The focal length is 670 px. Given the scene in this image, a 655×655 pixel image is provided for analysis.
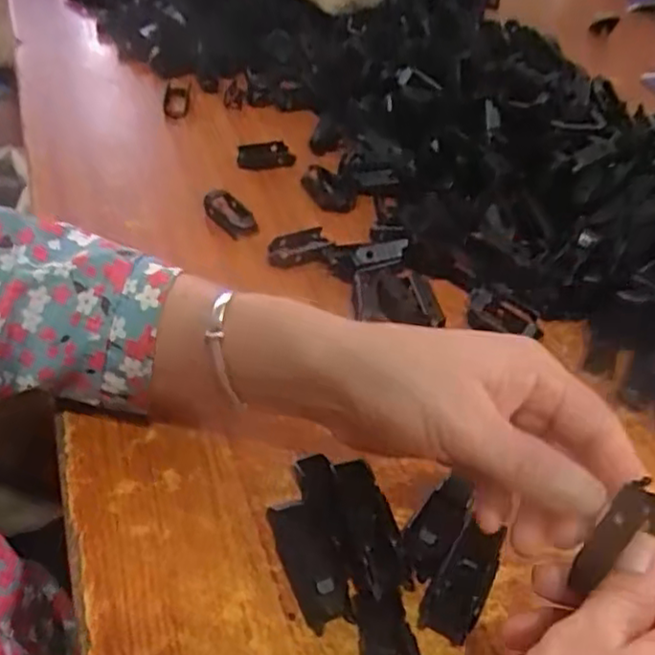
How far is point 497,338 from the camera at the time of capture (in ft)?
0.950

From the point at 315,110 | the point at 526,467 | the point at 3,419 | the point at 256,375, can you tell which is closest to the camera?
the point at 526,467

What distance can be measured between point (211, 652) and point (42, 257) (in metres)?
0.201

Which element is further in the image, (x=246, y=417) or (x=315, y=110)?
(x=315, y=110)

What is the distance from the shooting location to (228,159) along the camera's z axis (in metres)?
0.584

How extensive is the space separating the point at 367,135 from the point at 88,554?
417mm

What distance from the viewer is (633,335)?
17.28 inches

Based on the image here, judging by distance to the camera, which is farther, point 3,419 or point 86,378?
point 3,419

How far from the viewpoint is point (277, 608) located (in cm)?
30.0

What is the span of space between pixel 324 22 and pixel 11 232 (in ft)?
1.622

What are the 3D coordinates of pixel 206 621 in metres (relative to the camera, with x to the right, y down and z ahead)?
(-0.055, 0.132, 0.292)

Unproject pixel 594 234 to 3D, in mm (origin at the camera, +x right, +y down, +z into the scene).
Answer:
(191, -66, 500)

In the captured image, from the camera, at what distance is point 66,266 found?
1.044 feet

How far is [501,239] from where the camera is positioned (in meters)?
0.490

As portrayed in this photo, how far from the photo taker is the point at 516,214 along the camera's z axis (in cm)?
50.5

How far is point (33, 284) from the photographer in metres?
0.315

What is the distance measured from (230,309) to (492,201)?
0.901ft

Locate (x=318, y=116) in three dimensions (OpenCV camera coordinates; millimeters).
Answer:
(-9, -197, 654)

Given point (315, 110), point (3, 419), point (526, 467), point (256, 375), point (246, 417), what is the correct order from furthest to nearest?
1. point (315, 110)
2. point (3, 419)
3. point (246, 417)
4. point (256, 375)
5. point (526, 467)

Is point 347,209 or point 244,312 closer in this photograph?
point 244,312

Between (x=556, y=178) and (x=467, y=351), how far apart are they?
10.42 inches

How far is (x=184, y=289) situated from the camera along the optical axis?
31.9cm

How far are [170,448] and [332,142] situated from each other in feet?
1.152
